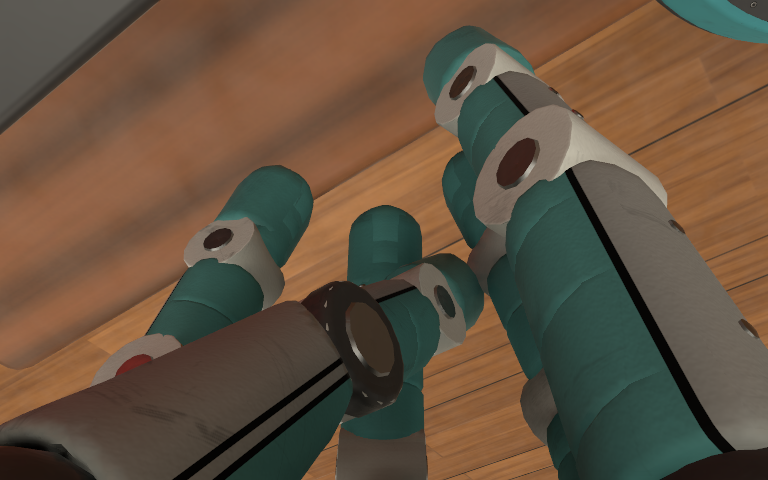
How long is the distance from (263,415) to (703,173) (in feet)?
4.70

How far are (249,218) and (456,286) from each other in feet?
0.15

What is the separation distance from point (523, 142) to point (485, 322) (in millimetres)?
1589

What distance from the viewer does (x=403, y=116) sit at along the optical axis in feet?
0.87

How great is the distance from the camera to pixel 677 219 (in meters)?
1.41

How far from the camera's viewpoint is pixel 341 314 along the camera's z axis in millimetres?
84

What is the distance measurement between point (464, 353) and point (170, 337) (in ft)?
5.42

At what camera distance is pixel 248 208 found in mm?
141

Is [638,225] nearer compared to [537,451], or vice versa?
[638,225]

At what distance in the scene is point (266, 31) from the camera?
0.791 feet

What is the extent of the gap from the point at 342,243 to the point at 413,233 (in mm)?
1294

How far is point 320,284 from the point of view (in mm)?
1538

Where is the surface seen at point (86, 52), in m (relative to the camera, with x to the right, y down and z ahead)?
(-0.070, -0.044, 0.154)

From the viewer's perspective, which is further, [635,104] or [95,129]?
[635,104]

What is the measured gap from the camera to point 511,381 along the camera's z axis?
5.949 ft

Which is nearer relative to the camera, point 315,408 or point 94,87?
point 315,408

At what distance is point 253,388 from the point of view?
2.50 inches

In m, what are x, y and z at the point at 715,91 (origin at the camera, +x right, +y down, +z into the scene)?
(0.604, -0.271, 1.200)

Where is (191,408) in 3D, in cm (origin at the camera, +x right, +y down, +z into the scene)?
(-1.6, 1.4, 5.6)

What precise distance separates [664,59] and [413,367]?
1206 millimetres

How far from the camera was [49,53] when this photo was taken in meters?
0.15

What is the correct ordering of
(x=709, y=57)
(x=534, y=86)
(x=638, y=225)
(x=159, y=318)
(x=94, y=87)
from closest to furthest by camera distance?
(x=638, y=225) < (x=534, y=86) < (x=159, y=318) < (x=94, y=87) < (x=709, y=57)

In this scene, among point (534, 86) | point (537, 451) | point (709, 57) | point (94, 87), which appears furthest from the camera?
point (537, 451)
